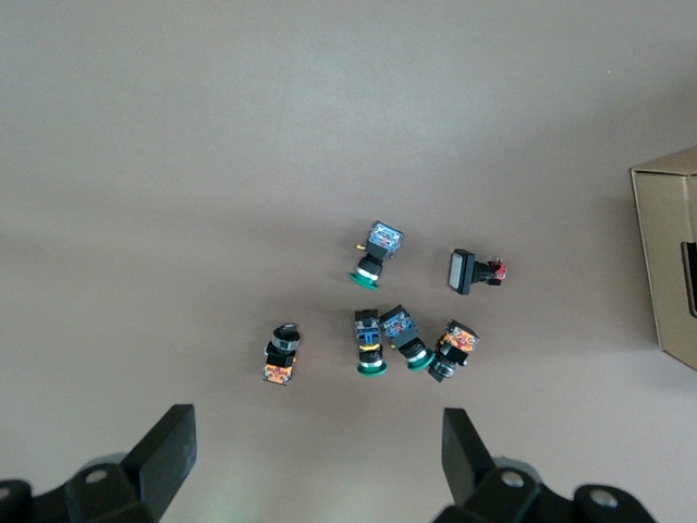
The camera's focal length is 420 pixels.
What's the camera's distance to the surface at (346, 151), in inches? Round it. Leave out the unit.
20
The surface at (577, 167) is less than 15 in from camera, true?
no
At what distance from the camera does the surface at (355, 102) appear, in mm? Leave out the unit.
485
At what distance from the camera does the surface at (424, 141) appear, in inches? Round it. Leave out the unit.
19
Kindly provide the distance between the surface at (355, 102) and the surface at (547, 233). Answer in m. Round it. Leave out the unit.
0.28
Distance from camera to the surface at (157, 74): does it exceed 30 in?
no
